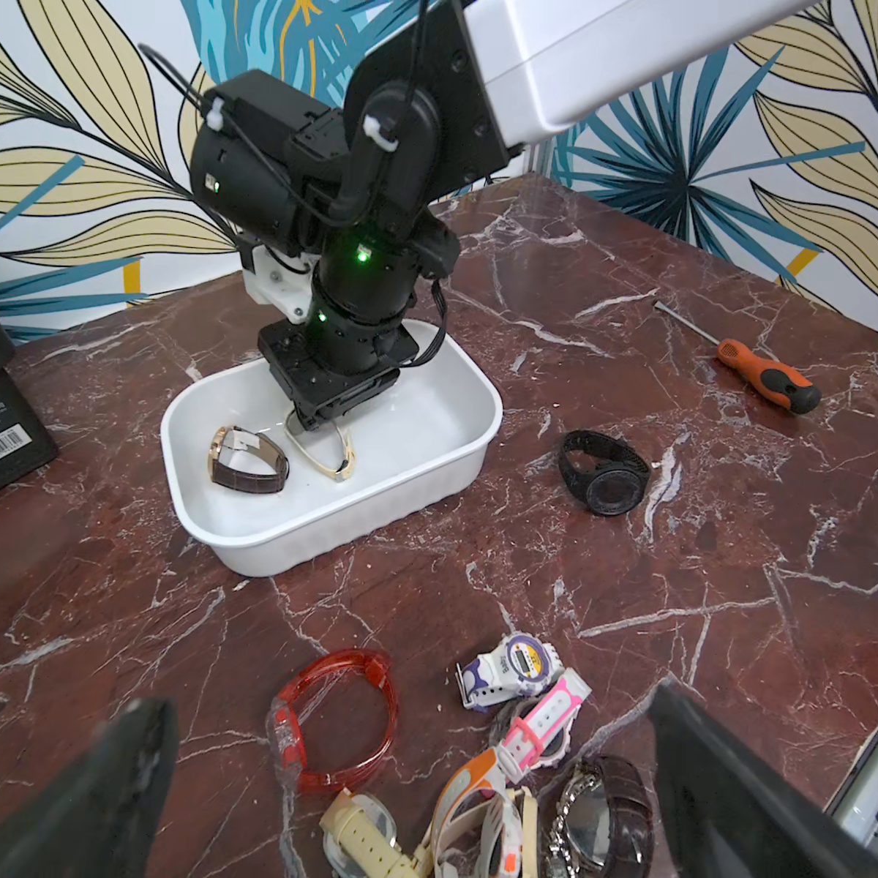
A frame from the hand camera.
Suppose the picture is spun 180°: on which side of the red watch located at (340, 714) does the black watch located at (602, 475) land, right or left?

left

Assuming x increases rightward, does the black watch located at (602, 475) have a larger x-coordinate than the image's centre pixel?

yes

